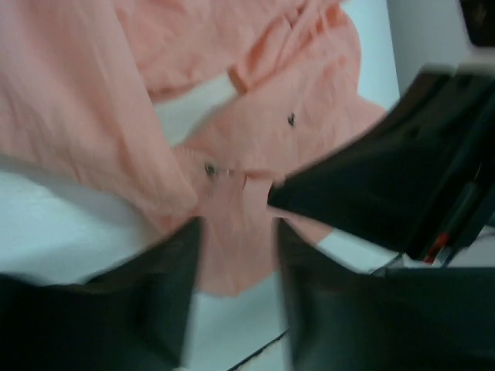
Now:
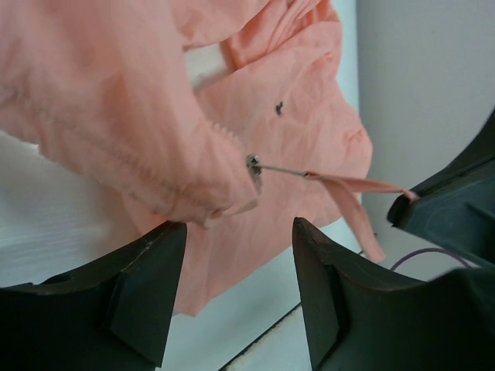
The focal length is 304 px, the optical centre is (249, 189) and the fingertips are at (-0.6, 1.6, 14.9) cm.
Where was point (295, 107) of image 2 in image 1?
[307, 116]
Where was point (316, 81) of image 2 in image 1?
[328, 88]
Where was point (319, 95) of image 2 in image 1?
[332, 100]
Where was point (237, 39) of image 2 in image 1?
[244, 66]
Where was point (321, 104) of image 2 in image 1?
[334, 109]
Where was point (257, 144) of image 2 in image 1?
[270, 156]
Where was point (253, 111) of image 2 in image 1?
[262, 129]
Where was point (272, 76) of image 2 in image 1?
[277, 94]
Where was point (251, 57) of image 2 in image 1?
[257, 80]
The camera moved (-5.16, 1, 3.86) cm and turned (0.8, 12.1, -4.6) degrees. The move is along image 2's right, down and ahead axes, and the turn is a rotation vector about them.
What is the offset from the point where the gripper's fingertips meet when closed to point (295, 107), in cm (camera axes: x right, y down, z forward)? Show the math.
Match in image 1: (307, 116)
Lens distortion: small
Corrected for the turn = (307, 116) rotated by (-0.8, -12.1, 4.6) degrees = (247, 124)
Shift in x = 247 - 295 = -48 px
Pixels from centre = 247 - 249 = -2 px
Depth = (focal length × move right - pixels from centre × move ahead) / shift = (304 × (-5.16) - (-2) × 3.86) / (-48) = (-1568.64 - (-7.72)) / (-48) = -1560.92 / (-48) = 32.5 cm
Right of the camera = (x - centre x) × depth / focal length = (295 - 249) × 32.5 / 304 = 4.9 cm
Down from the camera = (y - centre y) × depth / focal length = (107 - 189) × 32.5 / 304 = -8.8 cm
From the fingertips = (right, down, depth) - fingertips = (4.9, -8.8, 32.5) - (-0.6, 1.6, 14.9) = (5.5, -10.4, 17.6) cm
Between the fingers? no
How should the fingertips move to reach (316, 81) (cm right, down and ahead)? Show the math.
Match in image 1: (328, 88)
Lens distortion: small
Corrected for the turn = (328, 88) rotated by (-0.8, -12.1, 4.6) degrees = (269, 100)
Shift in x = 269 - 316 = -47 px
Pixels from centre = 269 - 249 = 20 px
Depth = (focal length × move right - pixels from centre × move ahead) / shift = (304 × (-5.16) - 20 × 3.86) / (-47) = (-1568.64 - 77.2) / (-47) = -1645.84 / (-47) = 35.0 cm
Right of the camera = (x - centre x) × depth / focal length = (316 - 249) × 35.0 / 304 = 7.7 cm
Down from the camera = (y - centre y) × depth / focal length = (81 - 189) × 35.0 / 304 = -12.4 cm
From the fingertips = (right, down, depth) - fingertips = (7.7, -12.4, 35.0) - (-0.6, 1.6, 14.9) = (8.3, -14.0, 20.1) cm
Between the fingers? no
